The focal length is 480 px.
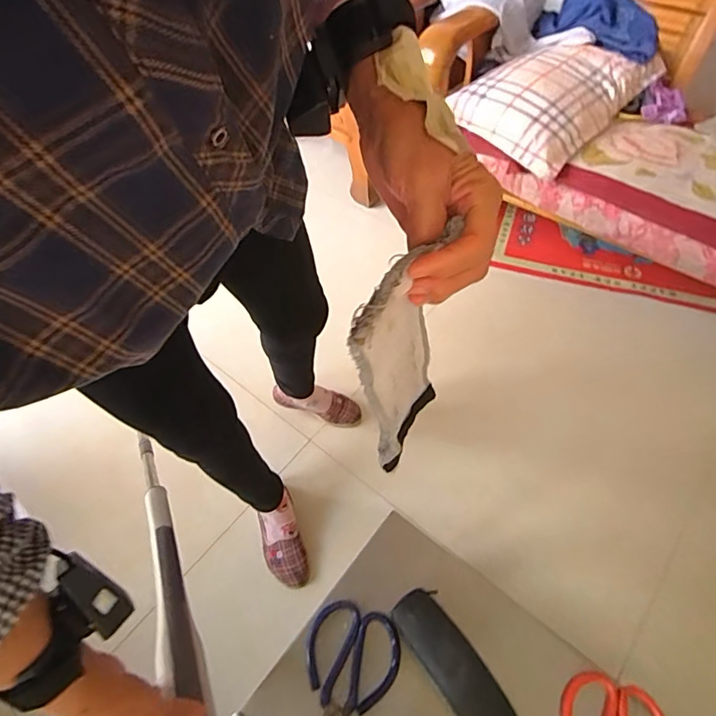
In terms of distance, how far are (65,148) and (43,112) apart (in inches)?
0.47

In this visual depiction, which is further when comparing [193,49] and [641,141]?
[641,141]

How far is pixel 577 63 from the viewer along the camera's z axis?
134.1 centimetres

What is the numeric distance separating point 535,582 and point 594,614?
0.423 feet

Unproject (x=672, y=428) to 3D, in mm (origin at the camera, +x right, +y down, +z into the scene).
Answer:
(877, 196, 1365)

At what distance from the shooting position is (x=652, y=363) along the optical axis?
1.468 metres

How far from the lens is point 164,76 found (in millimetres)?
160

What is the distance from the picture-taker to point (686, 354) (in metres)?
1.471

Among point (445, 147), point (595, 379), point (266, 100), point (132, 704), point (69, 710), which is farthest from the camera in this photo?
point (595, 379)

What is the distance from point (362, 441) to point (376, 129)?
1.054 meters

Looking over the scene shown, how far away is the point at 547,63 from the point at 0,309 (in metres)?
1.543

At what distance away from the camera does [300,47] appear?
26.2cm

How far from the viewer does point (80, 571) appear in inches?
14.81

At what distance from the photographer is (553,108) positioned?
4.078ft

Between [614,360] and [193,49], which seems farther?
[614,360]

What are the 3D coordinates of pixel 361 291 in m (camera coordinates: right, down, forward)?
(0.012, -0.267, 1.892)

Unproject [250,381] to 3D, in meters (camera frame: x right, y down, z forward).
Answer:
(-0.309, 0.065, 1.349)

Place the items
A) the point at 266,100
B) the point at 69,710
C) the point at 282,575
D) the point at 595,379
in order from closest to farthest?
1. the point at 266,100
2. the point at 69,710
3. the point at 282,575
4. the point at 595,379

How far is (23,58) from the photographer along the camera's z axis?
0.133 m

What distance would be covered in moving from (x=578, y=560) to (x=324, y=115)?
3.716ft

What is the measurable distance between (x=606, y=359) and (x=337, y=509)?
921 millimetres

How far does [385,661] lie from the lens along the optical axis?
542 mm

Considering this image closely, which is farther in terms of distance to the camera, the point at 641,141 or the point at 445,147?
the point at 641,141
